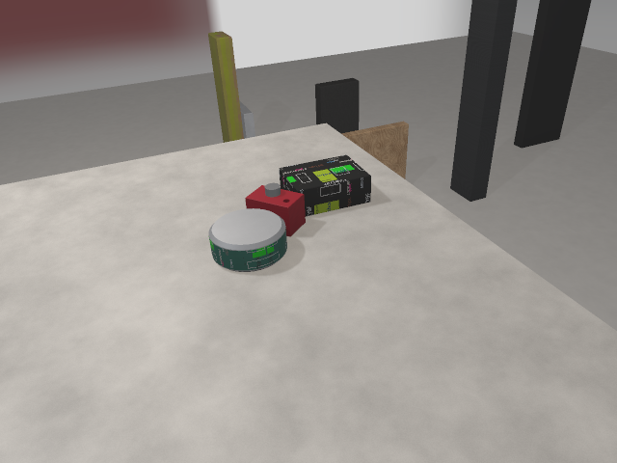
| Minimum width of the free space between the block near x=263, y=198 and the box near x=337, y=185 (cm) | 0.5 cm |
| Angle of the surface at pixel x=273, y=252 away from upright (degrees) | 0° |
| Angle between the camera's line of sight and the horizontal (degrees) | 32° |
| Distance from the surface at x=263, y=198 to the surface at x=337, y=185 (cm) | 9.7 cm |
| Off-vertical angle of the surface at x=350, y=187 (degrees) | 0° |
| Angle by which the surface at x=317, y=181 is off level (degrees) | 2° |
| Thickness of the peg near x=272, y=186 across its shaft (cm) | 1.8 cm |
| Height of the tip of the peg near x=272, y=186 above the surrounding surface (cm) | 1.0 cm |
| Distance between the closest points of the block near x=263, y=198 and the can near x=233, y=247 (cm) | 0.4 cm |
